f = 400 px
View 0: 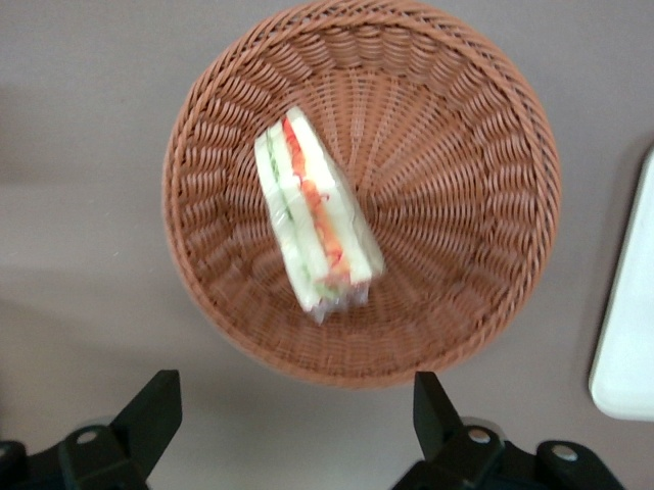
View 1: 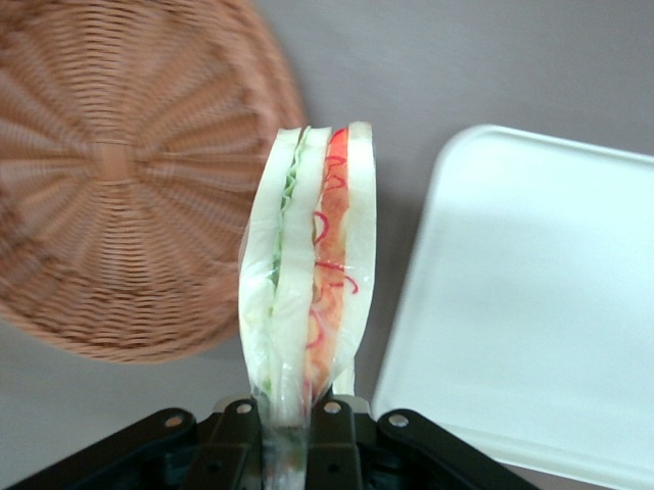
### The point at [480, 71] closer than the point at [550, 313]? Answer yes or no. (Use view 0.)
yes

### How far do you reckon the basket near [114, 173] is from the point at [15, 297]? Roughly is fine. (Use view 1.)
about 5 in

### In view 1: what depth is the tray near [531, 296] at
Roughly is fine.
about 12 in

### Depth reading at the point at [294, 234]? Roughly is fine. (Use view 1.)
about 6 in

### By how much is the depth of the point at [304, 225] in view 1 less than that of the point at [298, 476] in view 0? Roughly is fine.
11 in

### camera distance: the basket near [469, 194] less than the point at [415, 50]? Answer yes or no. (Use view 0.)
no

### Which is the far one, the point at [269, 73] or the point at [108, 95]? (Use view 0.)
the point at [108, 95]

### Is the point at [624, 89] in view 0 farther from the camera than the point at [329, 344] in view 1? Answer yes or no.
yes

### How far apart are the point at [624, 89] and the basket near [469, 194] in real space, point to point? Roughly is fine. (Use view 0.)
about 5 in

